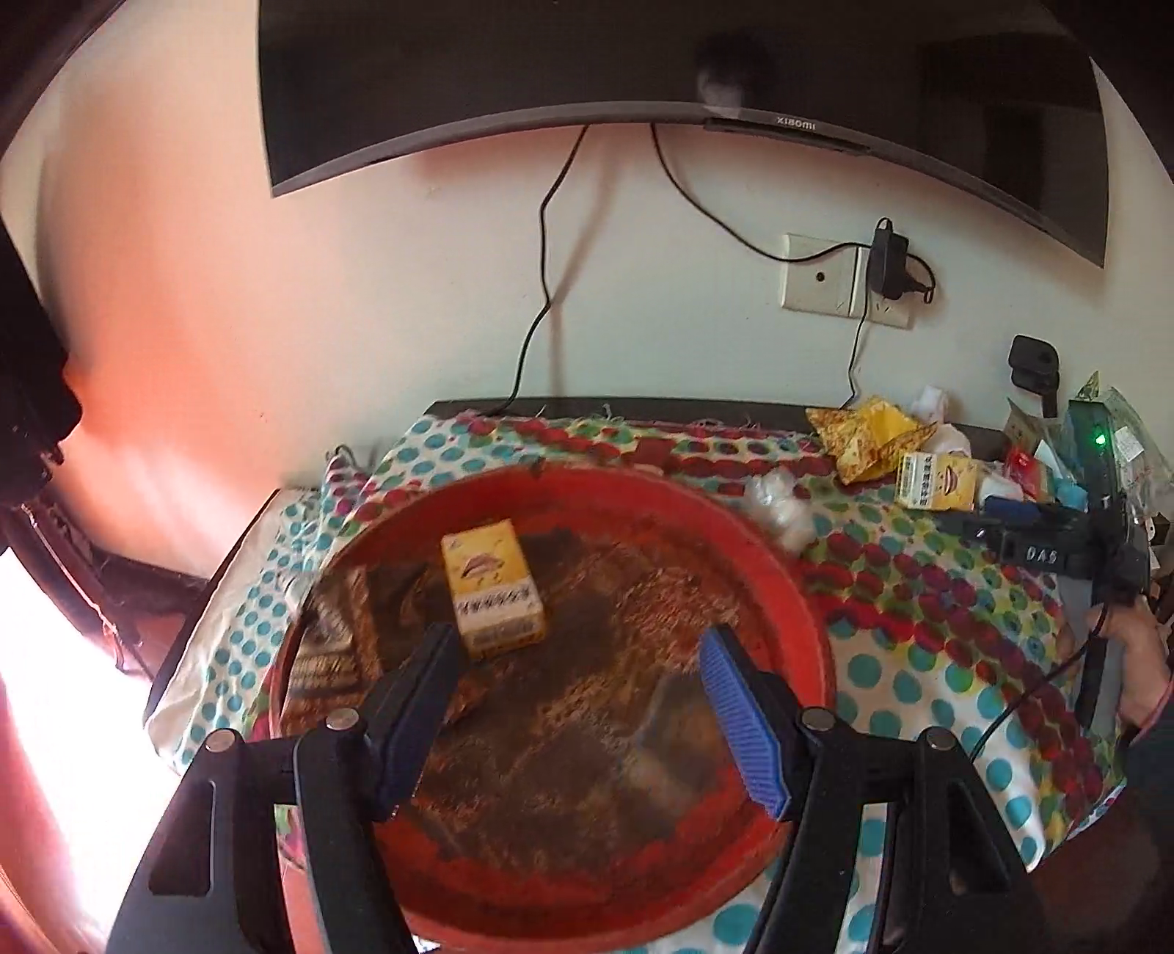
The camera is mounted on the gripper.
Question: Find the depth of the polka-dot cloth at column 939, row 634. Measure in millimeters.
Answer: 242 mm

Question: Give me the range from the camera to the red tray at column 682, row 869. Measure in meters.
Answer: 0.164 m

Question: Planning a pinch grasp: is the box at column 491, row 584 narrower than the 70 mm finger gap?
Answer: yes

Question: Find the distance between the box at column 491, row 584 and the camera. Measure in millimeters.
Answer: 272 mm

